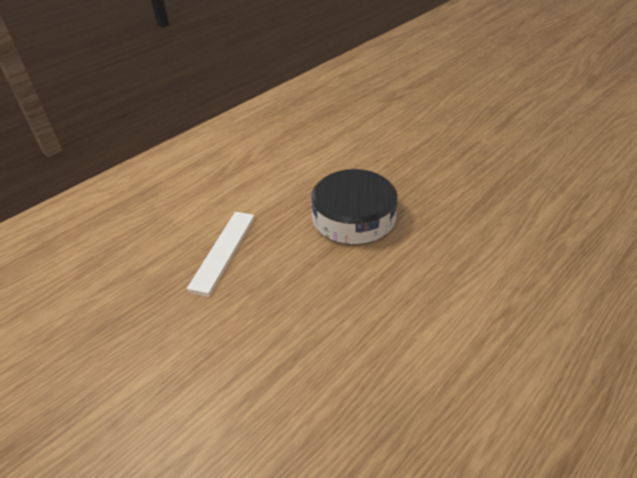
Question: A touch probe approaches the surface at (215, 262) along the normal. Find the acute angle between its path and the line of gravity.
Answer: 0°

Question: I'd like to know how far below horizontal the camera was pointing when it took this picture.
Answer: 43°

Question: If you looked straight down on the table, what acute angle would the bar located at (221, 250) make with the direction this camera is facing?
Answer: 18°

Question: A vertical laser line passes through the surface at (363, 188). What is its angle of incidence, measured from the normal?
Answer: 0°

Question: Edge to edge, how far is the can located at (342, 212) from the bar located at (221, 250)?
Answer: 6.0 cm

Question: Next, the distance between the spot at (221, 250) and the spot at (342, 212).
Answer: 12.2 cm

